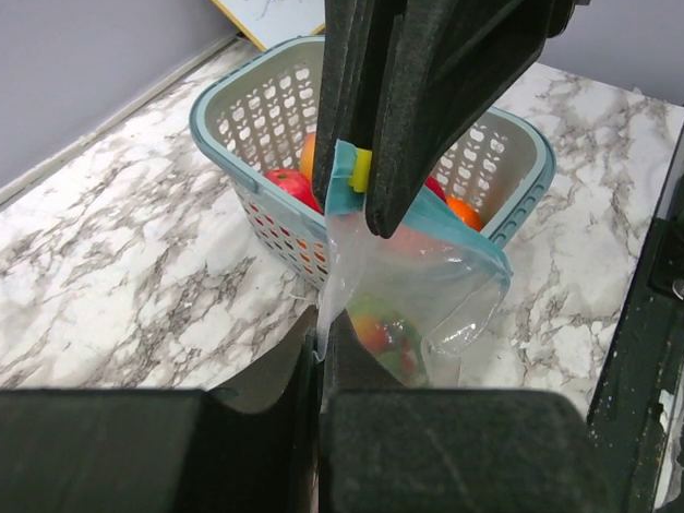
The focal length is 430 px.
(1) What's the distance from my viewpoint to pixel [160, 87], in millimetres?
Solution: 692 millimetres, roughly.
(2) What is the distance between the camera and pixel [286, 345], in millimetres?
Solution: It's about 104 millimetres away.
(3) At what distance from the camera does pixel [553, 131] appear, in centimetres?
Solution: About 60.9 centimetres from the camera.
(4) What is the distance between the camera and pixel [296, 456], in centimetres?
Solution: 6.3 centimetres, roughly.
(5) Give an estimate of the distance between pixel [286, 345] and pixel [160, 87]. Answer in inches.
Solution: Looks like 28.1 inches.
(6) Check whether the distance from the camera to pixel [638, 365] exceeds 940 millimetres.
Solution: no
